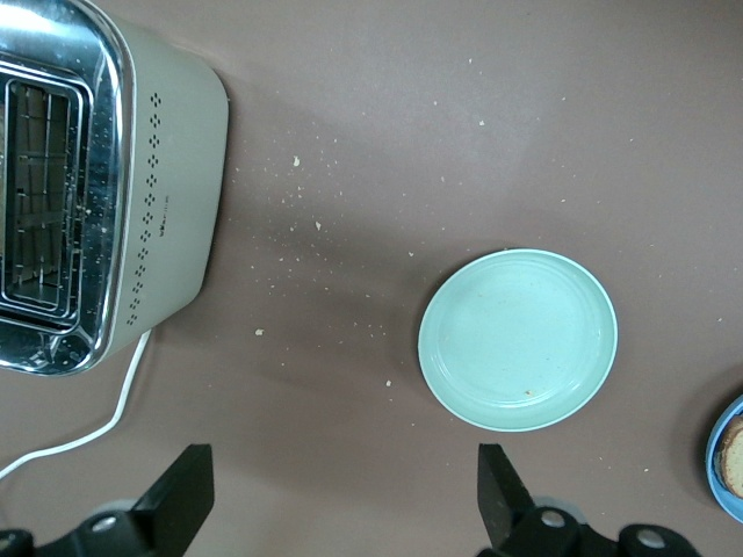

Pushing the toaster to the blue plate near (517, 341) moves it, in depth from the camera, farther
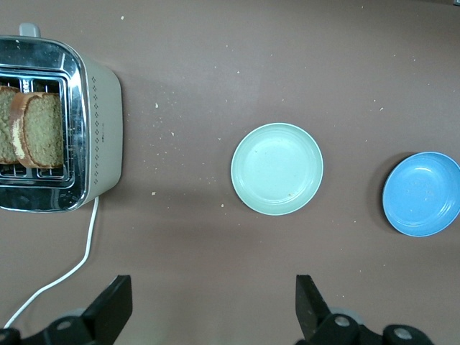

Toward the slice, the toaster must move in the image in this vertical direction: down.
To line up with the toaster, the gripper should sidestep left.
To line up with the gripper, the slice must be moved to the right in this image.
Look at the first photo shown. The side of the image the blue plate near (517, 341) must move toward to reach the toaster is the left.
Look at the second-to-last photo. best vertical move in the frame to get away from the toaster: down
